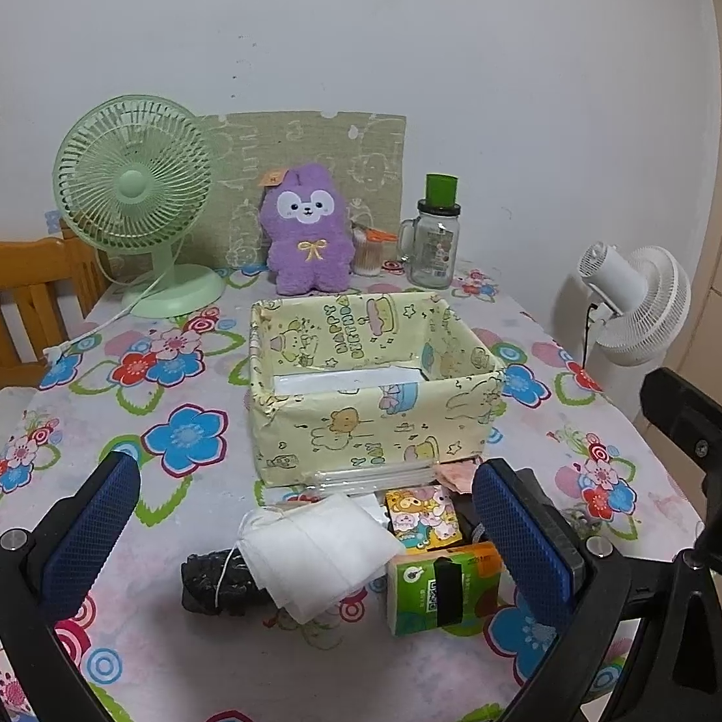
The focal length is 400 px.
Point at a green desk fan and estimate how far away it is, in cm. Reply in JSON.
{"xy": [131, 168], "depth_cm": 41.6}
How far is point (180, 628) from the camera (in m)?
0.208
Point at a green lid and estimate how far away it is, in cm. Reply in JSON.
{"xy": [442, 186], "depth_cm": 56.5}
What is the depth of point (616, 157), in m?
0.659
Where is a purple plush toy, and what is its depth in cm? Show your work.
Location: (301, 213)
Edges: (270, 237), (346, 223)
Apparent span = sqrt((346 - 270)^2 + (237 - 223)^2) = 77 px
True span: about 12.4 cm
Distance = focal length * true span / apparent span = 400 * 12.4 / 77 = 64.4 cm
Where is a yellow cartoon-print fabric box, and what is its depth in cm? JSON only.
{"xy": [442, 415], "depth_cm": 28.9}
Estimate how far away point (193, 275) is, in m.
0.644
